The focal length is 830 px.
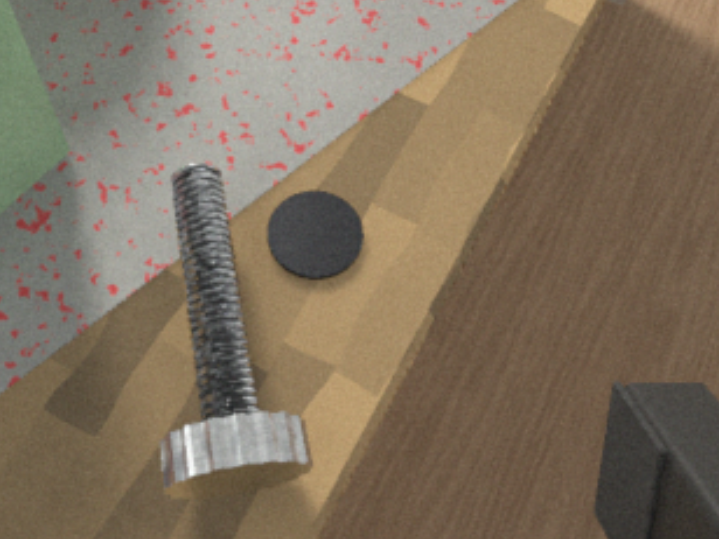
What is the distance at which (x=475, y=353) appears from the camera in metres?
0.86

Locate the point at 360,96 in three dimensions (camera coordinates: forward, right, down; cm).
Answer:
(21.6, 0.0, -4.5)

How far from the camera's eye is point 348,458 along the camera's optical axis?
0.18 metres

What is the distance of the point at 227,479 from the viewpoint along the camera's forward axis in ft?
0.52

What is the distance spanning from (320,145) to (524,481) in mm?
668

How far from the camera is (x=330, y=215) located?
19.9cm

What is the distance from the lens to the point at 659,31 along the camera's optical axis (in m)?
1.06

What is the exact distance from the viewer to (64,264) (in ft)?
0.62

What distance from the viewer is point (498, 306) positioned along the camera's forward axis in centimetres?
88.6

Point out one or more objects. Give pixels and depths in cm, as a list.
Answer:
- coin (316,234): 19.7 cm
- bolt (222,365): 16.4 cm

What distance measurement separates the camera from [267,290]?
19.2 centimetres

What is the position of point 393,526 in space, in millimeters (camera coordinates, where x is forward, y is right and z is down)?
(788, 29, 234)
